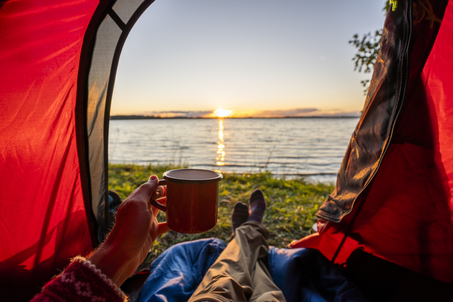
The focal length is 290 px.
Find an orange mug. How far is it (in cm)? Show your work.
Pixel: (190, 199)
Edge pixels: (187, 233), (193, 168)
Apparent size = √((193 − 187)² + (233 − 168)²) = 65 px
Real size ≈ 8.5 cm
Depth = focal length × real size / apparent size = 290 × 8.5 / 65 = 37.9 cm
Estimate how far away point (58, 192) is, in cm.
48.0
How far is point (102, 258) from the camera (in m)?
0.36
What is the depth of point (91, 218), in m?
0.55
